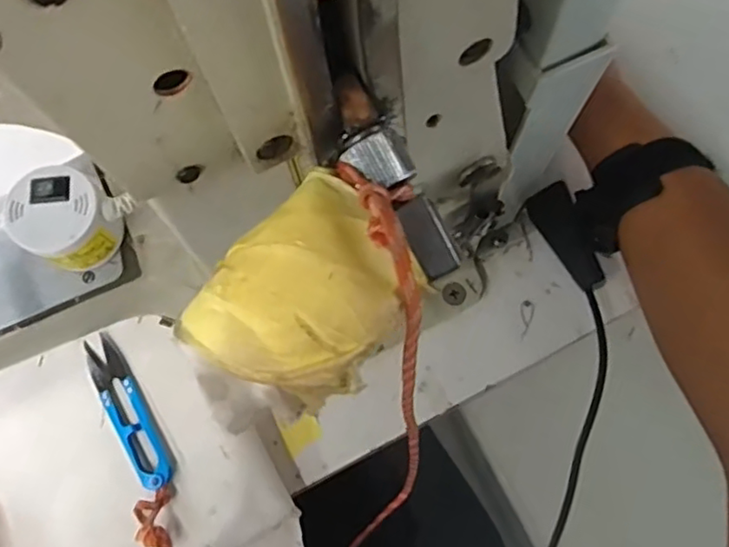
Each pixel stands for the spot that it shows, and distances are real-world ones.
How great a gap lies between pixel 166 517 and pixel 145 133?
11.80 inches

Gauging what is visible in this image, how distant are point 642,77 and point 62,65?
457 millimetres

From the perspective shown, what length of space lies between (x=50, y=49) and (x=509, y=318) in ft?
1.149

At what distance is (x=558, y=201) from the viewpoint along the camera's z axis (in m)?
0.412

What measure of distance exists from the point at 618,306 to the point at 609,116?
5.04 inches

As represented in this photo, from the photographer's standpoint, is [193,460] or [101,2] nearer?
[101,2]

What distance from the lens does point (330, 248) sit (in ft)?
0.459

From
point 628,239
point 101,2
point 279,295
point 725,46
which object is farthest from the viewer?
point 725,46

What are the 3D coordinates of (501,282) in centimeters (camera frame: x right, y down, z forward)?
(9.3, 0.6, 42.6)

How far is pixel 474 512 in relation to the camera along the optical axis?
1.894 feet

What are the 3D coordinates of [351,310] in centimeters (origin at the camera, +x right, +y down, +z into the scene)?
(-0.3, 0.8, 13.9)

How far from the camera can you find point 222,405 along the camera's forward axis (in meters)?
0.141

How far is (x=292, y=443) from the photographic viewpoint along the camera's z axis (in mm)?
404

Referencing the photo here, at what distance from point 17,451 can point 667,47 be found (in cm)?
52.7

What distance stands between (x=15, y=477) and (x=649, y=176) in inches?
16.47

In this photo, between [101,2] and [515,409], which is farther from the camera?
[515,409]

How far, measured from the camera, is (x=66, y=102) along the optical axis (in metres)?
0.122

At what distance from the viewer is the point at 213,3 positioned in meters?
0.110

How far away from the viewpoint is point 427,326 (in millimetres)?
420

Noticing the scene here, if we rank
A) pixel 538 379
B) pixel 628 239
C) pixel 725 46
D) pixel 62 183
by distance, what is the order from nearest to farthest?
pixel 62 183, pixel 628 239, pixel 725 46, pixel 538 379

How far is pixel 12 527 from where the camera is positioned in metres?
0.384

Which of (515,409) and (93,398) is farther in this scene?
(515,409)

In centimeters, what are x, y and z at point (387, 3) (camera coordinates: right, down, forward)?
(0.5, -5.3, 12.4)
